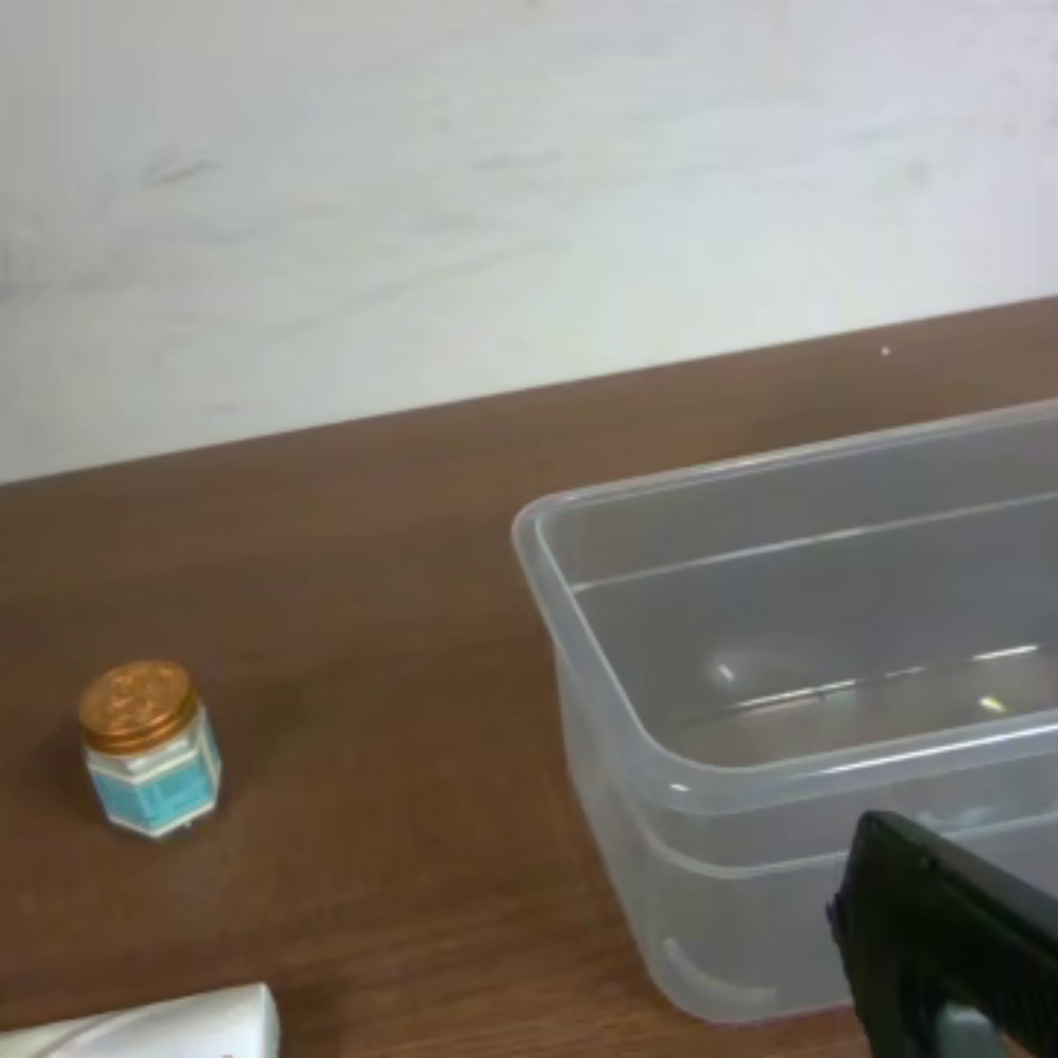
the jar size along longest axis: 5.9 centimetres
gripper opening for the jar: 4.2 centimetres
